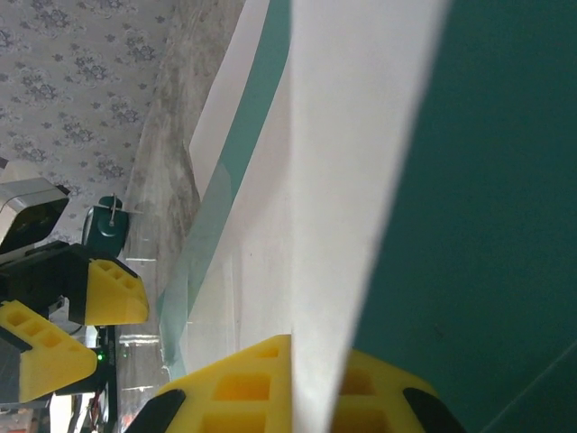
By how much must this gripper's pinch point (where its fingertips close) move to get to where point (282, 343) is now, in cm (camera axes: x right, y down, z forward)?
(-0.3, -0.6, -1.0)

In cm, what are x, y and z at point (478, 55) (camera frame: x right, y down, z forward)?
(5.6, -4.8, 10.3)

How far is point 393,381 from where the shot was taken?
2.56 inches

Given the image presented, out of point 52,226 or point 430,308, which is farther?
point 52,226

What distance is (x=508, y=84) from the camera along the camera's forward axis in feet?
0.31

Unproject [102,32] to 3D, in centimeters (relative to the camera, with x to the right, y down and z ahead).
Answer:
(-30.4, -30.0, 56.5)

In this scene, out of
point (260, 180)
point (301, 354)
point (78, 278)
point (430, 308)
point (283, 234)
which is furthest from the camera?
point (78, 278)

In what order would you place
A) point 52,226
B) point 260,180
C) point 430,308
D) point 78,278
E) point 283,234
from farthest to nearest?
point 78,278 → point 52,226 → point 260,180 → point 283,234 → point 430,308

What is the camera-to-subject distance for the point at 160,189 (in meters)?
0.43

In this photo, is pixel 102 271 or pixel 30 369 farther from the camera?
pixel 102 271

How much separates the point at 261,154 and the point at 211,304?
0.11 m

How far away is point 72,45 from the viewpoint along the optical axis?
1.832 ft

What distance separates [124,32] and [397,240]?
0.64 metres

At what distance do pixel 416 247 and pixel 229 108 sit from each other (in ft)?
0.67

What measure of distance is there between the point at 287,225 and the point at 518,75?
11.3 centimetres

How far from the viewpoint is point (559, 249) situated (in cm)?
8.0

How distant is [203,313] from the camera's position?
0.820ft

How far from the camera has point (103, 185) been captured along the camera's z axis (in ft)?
2.27

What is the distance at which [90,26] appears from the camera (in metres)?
0.56

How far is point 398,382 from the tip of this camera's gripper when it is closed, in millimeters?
35

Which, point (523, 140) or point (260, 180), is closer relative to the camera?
point (523, 140)

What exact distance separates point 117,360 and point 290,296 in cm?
43.5

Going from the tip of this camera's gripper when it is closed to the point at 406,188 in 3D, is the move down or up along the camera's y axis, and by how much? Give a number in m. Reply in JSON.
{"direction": "up", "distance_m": 0.045}

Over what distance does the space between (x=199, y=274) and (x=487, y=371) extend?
0.712 ft

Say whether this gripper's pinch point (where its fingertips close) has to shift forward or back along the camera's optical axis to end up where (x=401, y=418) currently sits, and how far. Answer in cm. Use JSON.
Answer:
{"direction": "back", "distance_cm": 3.9}

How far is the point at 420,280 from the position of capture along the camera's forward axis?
10.8 cm

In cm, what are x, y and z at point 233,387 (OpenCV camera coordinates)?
(-1.1, 3.5, 7.1)
